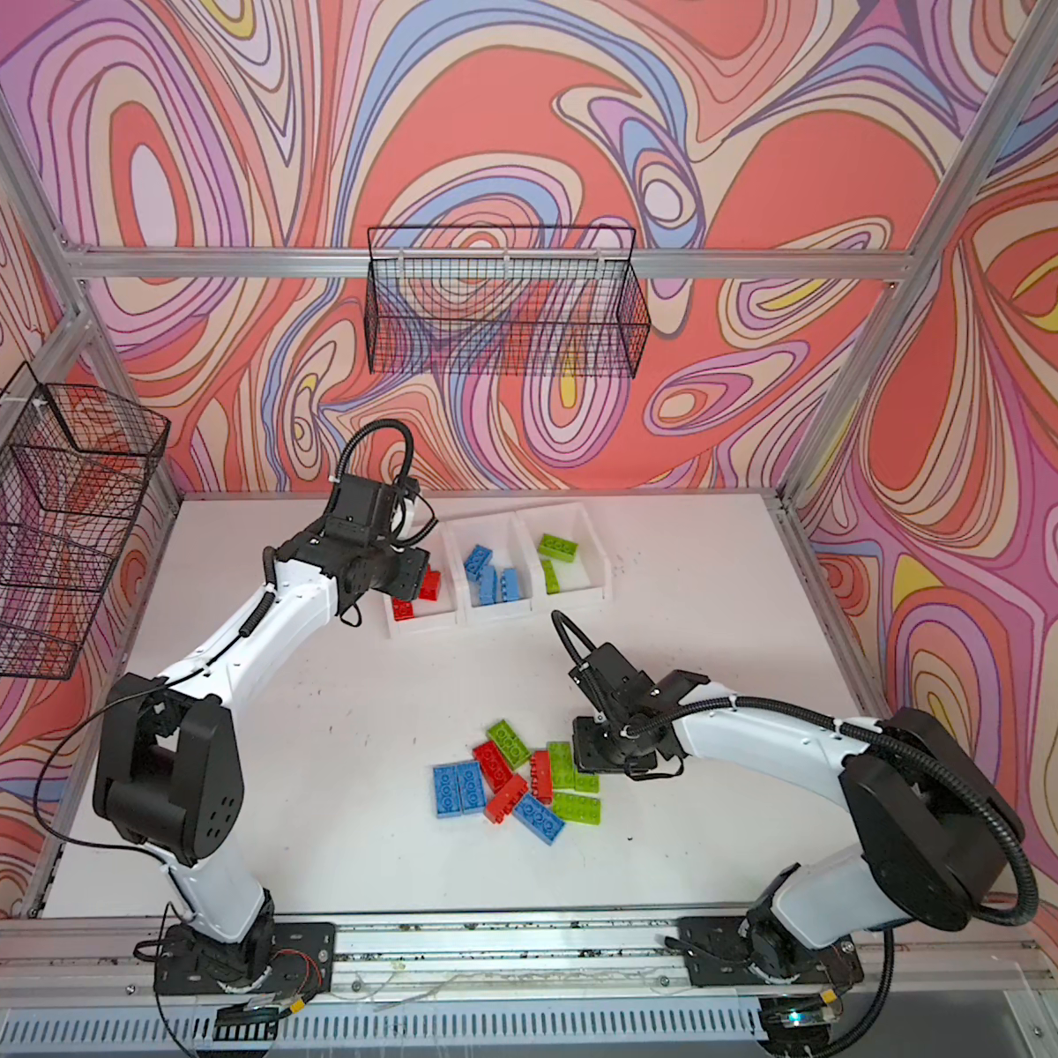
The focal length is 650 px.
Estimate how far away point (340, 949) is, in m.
0.763
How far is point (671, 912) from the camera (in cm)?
79.9
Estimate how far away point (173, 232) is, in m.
0.905
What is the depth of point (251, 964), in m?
0.659
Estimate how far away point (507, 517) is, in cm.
110.9
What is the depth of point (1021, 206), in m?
0.772
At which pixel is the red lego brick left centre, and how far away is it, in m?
(432, 580), 1.094 m
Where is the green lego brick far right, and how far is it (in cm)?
(552, 547), 113.0 cm
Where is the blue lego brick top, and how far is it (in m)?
(477, 557), 1.106 m
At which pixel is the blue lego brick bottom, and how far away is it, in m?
(538, 817), 0.838 m
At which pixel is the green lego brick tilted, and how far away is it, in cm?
(515, 753), 89.4 cm
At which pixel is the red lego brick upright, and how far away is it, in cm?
(540, 773), 86.5 cm
